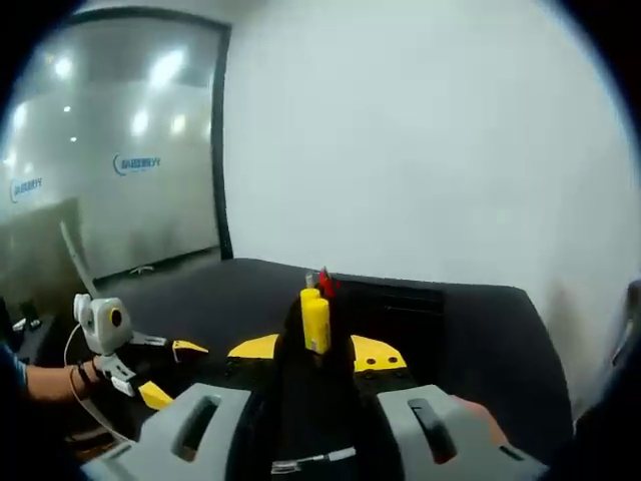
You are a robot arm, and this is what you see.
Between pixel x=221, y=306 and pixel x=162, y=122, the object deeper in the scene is pixel x=162, y=122.
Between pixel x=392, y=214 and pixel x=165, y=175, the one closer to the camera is pixel x=392, y=214.
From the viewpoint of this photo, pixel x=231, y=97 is 0.865 m away.
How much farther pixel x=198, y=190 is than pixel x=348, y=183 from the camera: 0.297 m.
